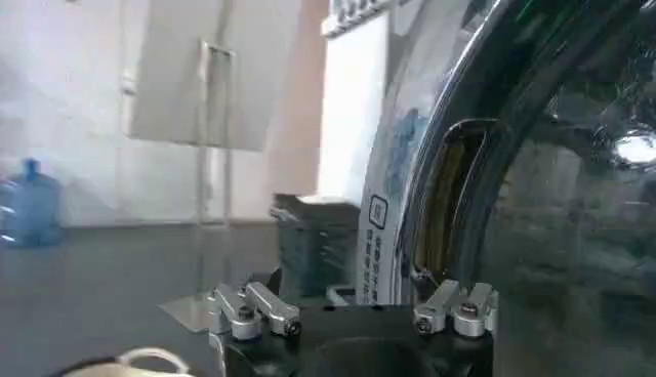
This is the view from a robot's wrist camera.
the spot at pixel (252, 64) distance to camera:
1.25 m
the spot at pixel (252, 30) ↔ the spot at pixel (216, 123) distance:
0.36 m
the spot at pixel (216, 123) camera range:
1.22 m
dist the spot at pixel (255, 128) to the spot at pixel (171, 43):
0.42 m
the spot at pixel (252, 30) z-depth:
1.21 m
